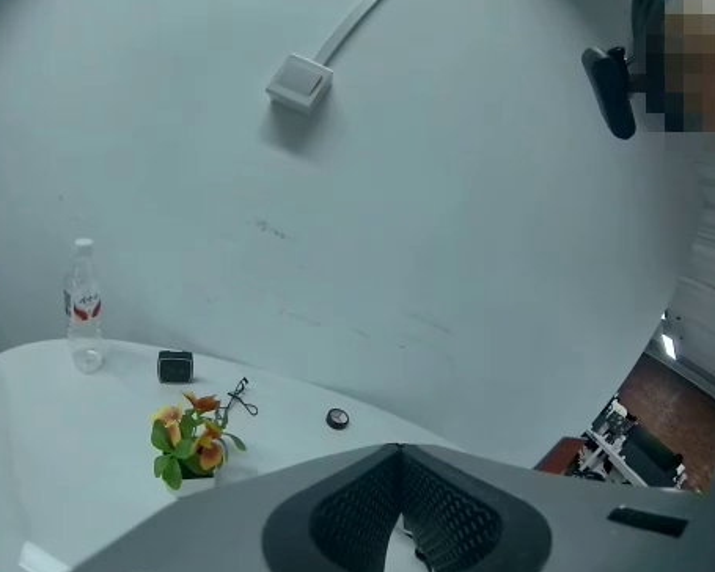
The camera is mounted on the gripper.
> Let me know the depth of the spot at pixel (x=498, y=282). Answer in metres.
0.547 m
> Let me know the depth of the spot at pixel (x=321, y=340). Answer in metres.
0.550 m
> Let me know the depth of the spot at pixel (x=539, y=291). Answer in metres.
0.568 m
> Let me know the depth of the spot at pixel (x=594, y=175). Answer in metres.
0.475 m
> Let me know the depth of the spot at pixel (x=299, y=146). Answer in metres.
0.435 m
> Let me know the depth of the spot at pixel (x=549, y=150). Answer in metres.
0.454 m
